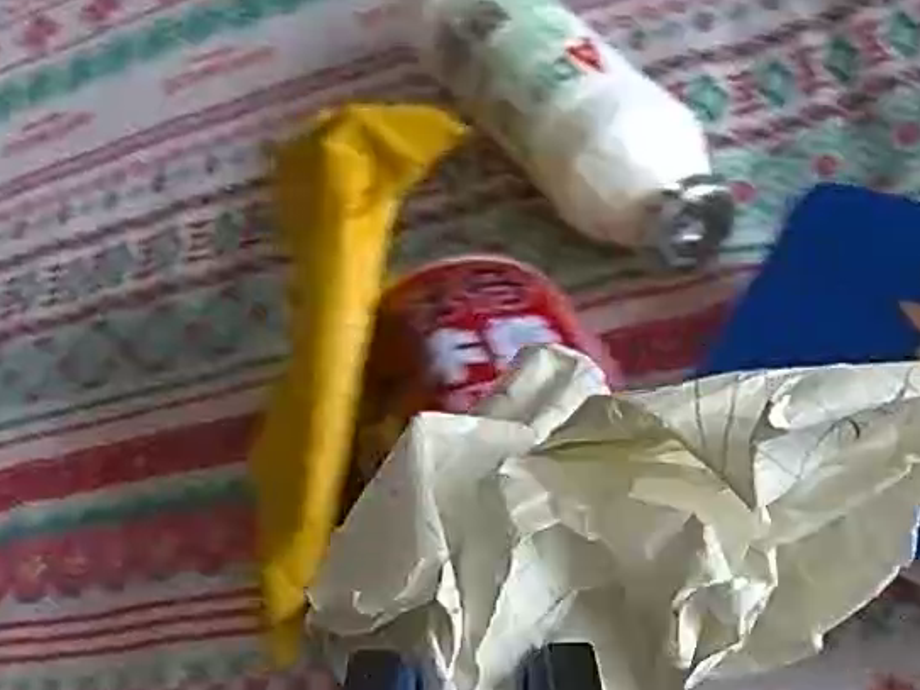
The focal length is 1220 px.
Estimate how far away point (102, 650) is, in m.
0.301
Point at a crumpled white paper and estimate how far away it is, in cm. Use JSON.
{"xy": [637, 511], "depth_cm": 13.3}
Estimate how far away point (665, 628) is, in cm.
12.9
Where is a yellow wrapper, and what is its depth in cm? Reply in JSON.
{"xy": [332, 358], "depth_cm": 24.5}
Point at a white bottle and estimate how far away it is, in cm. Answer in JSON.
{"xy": [570, 104], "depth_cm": 27.9}
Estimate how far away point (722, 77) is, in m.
0.309
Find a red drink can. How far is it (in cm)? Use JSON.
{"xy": [468, 333], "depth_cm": 24.3}
